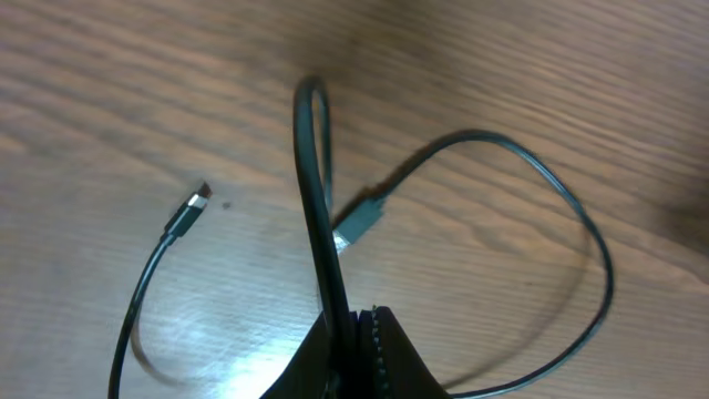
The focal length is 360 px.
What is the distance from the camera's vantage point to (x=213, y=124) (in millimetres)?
190

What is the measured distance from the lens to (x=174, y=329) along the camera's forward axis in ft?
0.646

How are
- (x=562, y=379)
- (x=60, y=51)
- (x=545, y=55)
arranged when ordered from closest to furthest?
1. (x=60, y=51)
2. (x=545, y=55)
3. (x=562, y=379)

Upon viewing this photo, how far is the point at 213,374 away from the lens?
0.203 meters

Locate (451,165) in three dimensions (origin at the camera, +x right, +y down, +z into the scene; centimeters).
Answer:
(5.6, -2.1, 21.4)

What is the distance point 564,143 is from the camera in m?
0.225

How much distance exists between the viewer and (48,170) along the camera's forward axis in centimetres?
17.9

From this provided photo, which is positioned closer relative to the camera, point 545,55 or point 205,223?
point 205,223

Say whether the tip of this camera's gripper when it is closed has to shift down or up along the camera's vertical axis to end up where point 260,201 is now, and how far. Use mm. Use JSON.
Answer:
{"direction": "up", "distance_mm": 33}

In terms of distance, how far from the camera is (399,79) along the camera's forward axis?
204 millimetres

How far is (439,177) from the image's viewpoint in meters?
0.214

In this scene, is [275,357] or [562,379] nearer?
[275,357]

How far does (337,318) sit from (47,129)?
0.188 m

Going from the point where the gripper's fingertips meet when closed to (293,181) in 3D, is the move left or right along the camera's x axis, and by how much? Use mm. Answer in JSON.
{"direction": "left", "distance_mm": 35}

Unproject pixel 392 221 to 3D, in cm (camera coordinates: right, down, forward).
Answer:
(2.1, 1.2, 21.2)

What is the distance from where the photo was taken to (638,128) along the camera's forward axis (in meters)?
0.234

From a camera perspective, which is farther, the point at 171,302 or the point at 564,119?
the point at 564,119

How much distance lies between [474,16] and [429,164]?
0.090 meters

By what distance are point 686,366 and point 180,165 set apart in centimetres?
36.7

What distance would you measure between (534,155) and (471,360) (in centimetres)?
13.6

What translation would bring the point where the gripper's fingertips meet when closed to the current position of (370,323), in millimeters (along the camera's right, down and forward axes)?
(4, -5, -10)

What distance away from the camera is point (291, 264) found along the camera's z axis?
0.204m

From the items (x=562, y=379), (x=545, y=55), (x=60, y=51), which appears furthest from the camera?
(x=562, y=379)

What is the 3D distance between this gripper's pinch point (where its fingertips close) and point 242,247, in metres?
0.121

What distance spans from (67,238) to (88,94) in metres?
0.074

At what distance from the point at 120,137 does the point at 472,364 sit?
0.799 ft

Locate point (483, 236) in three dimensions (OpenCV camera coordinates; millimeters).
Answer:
(78, 22, 222)
